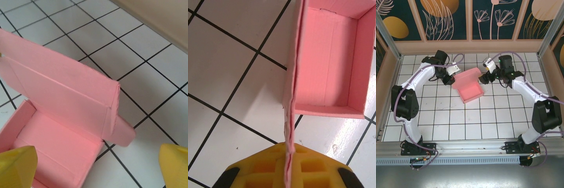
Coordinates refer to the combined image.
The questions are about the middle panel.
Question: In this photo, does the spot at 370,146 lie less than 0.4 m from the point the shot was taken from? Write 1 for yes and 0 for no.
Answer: 1

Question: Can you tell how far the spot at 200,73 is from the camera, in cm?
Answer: About 21.4 cm from the camera.

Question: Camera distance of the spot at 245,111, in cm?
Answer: It's roughly 21.9 cm from the lens.

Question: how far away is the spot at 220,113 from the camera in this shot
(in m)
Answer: Approximately 0.216 m.

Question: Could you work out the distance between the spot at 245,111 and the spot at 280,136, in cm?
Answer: Approximately 6.2 cm.

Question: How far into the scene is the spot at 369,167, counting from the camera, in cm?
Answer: Around 23.5 cm.

